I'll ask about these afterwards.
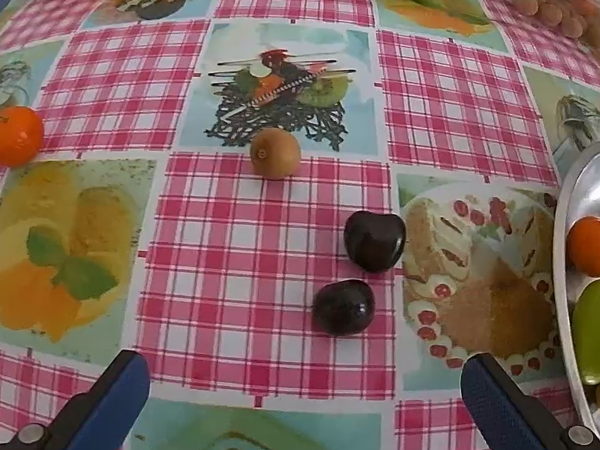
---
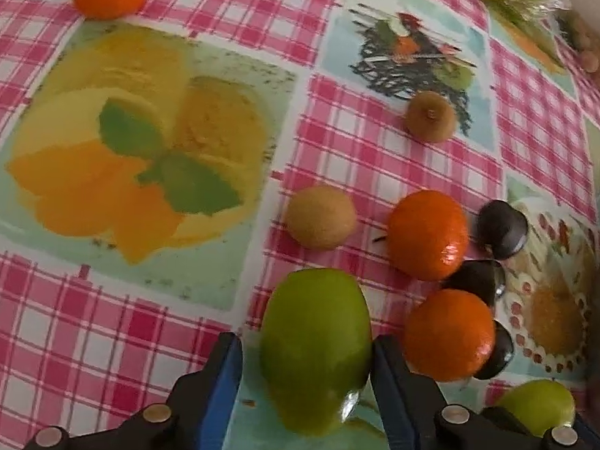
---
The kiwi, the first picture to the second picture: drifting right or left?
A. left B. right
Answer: B
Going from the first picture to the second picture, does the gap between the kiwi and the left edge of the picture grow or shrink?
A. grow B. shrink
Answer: A
